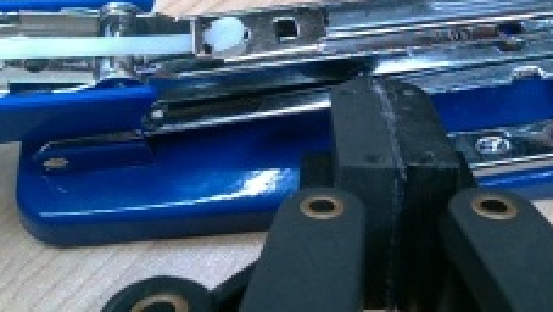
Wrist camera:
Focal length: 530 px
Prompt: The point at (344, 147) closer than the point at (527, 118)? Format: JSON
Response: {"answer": true}

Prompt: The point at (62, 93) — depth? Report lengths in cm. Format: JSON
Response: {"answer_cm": 9.2}

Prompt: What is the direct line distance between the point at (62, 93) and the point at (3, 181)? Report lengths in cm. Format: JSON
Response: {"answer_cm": 4.0}

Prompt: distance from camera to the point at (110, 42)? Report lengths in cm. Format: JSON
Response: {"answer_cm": 9.9}

